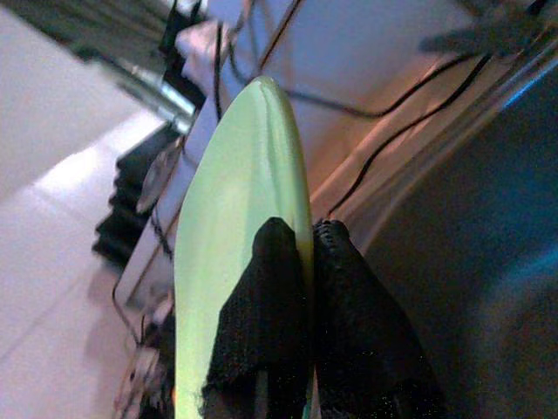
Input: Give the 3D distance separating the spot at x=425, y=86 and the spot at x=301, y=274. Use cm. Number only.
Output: 34.5
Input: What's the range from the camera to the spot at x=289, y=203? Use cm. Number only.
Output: 9.1
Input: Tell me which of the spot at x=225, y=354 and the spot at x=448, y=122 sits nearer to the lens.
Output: spot at x=225, y=354
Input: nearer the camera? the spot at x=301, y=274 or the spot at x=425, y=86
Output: spot at x=301, y=274
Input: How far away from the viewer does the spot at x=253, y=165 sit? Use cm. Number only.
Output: 16.8
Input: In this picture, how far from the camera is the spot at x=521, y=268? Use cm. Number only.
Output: 32.8
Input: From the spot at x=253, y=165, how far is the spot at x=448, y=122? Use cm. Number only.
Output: 25.5
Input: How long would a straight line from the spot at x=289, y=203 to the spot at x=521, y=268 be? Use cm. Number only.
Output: 33.5
